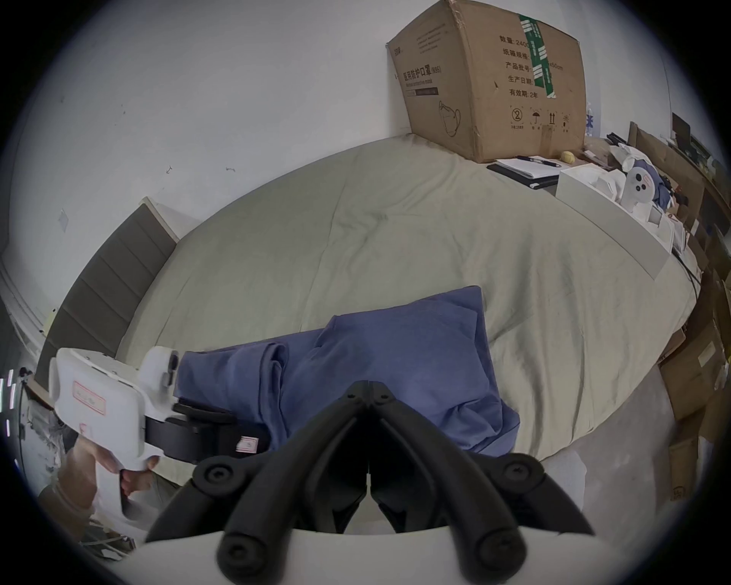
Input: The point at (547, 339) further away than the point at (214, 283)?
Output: No.
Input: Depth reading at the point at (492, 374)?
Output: 16.7 centimeters.
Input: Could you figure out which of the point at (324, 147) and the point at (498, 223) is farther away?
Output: The point at (324, 147).
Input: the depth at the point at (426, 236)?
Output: 33.2 centimeters.
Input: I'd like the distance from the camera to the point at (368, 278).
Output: 30.8 centimeters.
